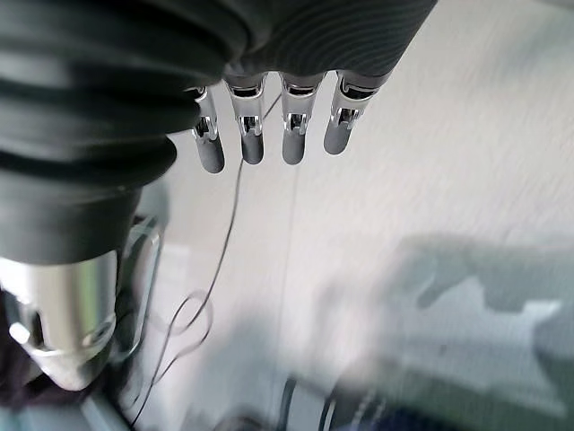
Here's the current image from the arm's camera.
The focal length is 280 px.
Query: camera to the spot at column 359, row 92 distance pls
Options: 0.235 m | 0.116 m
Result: 0.116 m
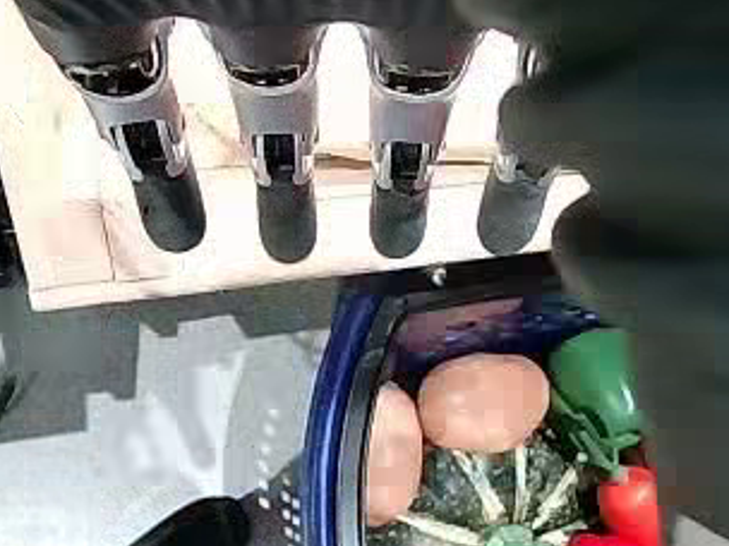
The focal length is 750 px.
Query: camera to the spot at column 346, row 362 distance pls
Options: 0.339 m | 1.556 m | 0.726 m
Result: 0.339 m
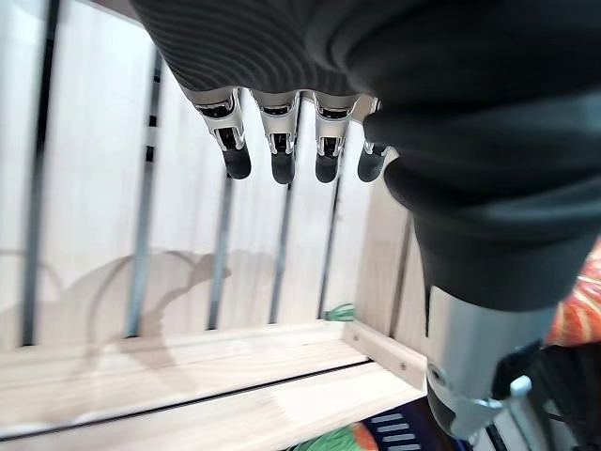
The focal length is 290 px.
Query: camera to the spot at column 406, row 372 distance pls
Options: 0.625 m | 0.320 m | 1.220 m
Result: 0.320 m
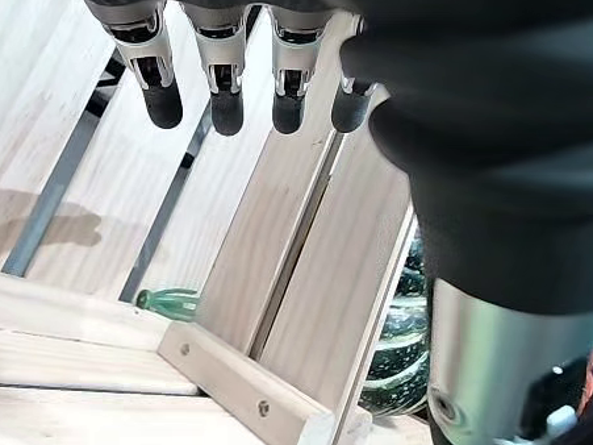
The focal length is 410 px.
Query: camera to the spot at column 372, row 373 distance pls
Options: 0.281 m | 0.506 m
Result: 0.281 m
